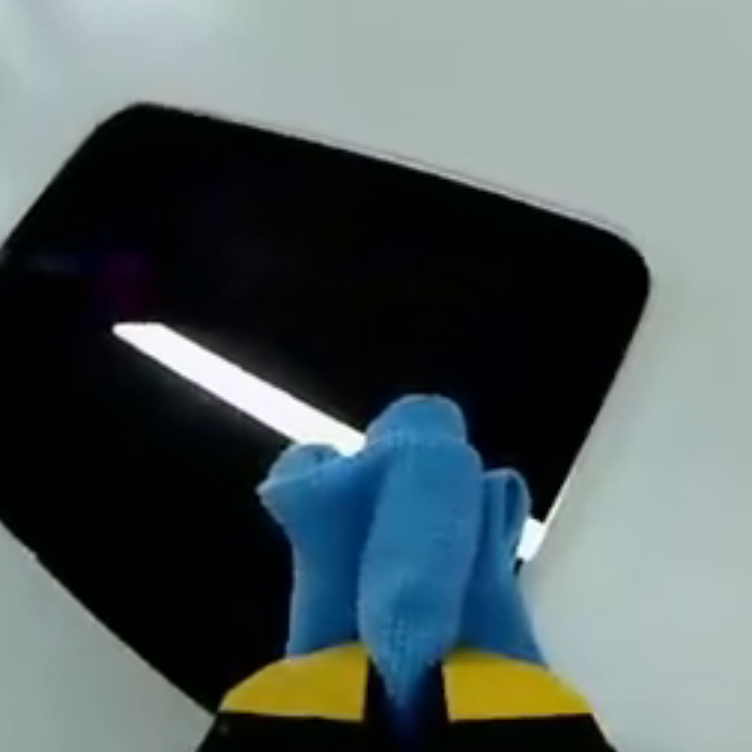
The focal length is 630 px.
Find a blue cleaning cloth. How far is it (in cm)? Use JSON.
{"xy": [401, 526], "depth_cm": 10.8}
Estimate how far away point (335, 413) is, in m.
0.16
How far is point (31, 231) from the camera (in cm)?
22.2
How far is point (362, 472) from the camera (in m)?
0.12
